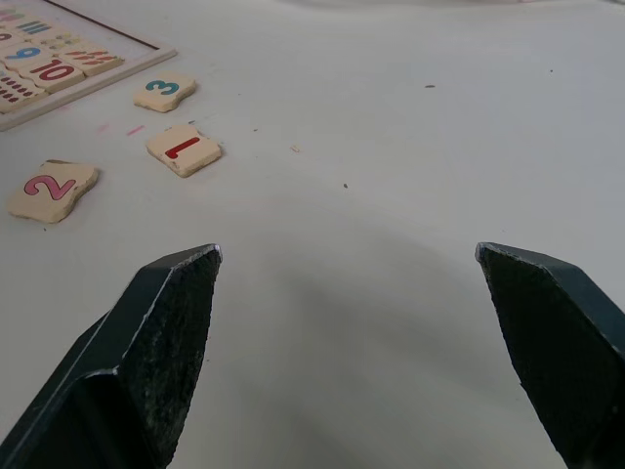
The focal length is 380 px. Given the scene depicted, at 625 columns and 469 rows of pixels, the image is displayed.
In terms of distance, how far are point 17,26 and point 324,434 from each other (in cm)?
37.0

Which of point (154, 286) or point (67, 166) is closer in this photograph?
point (154, 286)

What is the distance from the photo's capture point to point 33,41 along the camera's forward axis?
27.9cm

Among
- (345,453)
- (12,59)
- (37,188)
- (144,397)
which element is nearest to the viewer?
(144,397)

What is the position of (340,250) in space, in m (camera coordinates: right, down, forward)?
(0.012, 0.008, 0.163)

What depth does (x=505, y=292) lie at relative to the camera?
0.290ft

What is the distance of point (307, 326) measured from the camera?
13.7 cm

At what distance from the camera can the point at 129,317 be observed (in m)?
0.062

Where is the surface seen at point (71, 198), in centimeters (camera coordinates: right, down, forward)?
(-11.1, -1.5, 17.4)

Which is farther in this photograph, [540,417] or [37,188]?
[37,188]

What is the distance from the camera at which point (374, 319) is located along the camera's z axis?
0.139 meters

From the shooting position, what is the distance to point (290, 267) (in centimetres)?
15.6

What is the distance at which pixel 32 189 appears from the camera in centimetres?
17.7

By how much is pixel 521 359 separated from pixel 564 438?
0.055 ft

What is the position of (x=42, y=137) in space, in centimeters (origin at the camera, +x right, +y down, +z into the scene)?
(-15.1, -5.3, 21.1)

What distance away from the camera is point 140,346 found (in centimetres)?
6.0

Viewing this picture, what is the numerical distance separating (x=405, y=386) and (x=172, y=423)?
0.244 ft

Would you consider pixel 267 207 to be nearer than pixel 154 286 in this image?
No

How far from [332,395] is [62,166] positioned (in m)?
0.170

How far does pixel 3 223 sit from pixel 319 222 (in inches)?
5.57

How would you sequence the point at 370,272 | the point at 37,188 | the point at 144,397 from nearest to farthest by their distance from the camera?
the point at 144,397 < the point at 370,272 < the point at 37,188

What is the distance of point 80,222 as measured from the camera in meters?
0.170

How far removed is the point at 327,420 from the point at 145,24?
338 millimetres
